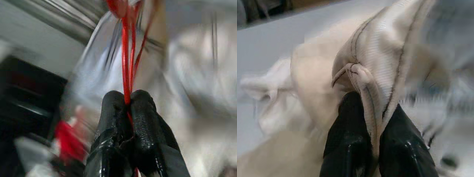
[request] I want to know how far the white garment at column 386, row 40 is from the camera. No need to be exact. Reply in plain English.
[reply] The white garment at column 386, row 40 appears at a camera distance of 0.07 m.
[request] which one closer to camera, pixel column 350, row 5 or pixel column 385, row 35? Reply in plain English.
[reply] Of pixel column 350, row 5 and pixel column 385, row 35, the one in front from the camera's view is pixel column 385, row 35.
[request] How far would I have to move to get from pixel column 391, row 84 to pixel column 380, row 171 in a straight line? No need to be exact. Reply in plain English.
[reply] The Euclidean distance from pixel column 391, row 84 to pixel column 380, row 171 measures 0.03 m.
